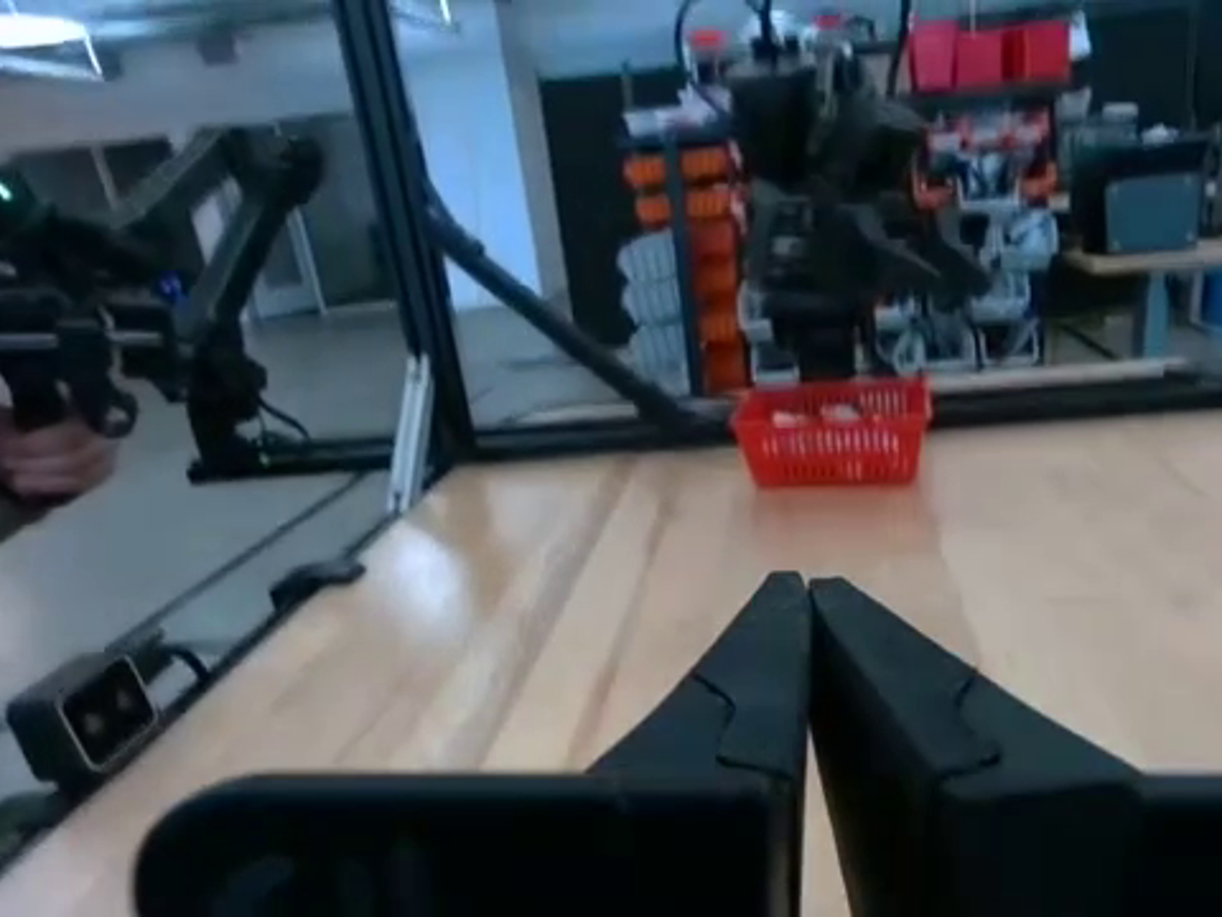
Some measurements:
- Hey, how wide's the red basket at (x=803, y=447)?
Options: 8.8 cm | 14.5 cm
- 14.5 cm
